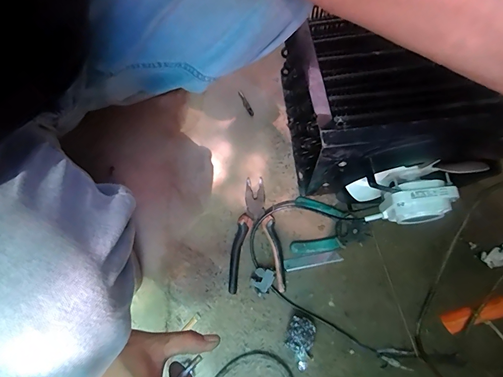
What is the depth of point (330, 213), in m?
0.591
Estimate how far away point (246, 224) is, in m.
0.592
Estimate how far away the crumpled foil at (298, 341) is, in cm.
54.7
